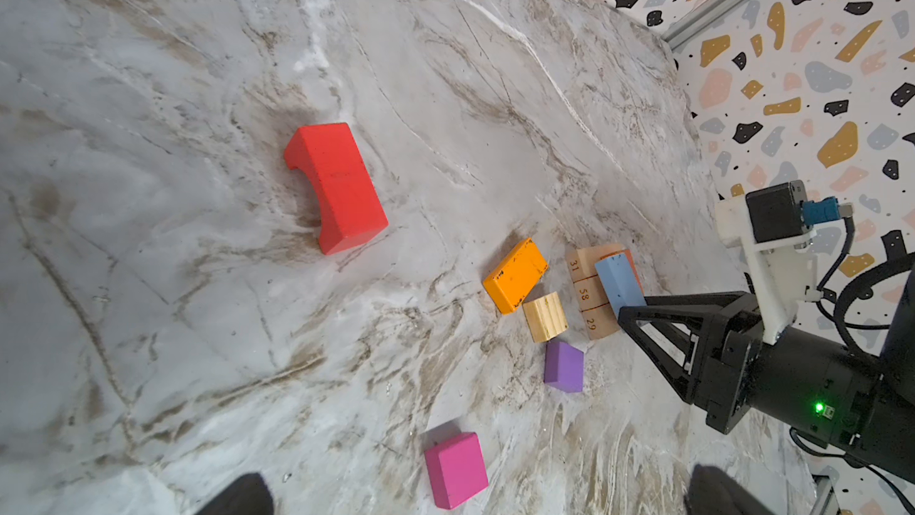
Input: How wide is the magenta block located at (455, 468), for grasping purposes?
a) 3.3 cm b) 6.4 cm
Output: a
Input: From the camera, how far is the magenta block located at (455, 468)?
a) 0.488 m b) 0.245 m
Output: b
